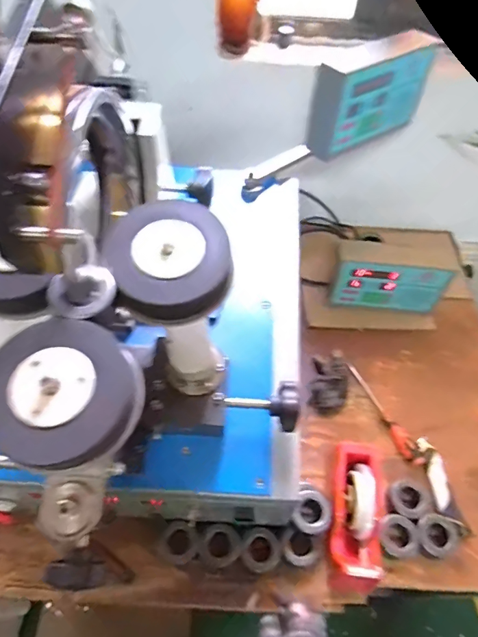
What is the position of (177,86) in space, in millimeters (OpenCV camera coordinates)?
(-118, -447, 825)

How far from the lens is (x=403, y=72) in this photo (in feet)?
2.29

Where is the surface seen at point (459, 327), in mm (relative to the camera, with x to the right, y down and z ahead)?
(471, 18, 915)

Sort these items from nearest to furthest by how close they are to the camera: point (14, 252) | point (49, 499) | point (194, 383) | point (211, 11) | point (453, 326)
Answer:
point (14, 252) → point (49, 499) → point (194, 383) → point (211, 11) → point (453, 326)

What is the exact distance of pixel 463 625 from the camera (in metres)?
1.12

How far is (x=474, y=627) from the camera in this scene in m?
1.10

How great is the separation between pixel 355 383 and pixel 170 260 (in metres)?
0.53

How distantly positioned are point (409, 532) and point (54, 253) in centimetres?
64.5

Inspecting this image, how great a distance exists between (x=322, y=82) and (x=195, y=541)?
2.420 ft

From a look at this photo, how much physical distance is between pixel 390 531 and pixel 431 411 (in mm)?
260

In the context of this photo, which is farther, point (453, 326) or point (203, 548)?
point (453, 326)

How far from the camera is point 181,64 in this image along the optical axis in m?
0.79

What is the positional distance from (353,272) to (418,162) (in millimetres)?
297

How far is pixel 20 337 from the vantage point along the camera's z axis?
399 mm

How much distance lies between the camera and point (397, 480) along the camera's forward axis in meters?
0.72

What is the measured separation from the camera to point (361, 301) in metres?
0.91

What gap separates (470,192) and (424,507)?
689 mm

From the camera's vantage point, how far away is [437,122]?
2.822 feet

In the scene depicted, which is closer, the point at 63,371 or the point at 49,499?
the point at 63,371

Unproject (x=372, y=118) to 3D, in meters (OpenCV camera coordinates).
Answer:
(0.230, -0.343, 0.734)

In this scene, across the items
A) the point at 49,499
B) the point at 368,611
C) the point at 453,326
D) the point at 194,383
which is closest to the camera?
the point at 49,499

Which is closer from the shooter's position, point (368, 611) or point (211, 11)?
point (211, 11)

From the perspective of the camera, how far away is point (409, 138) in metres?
0.88
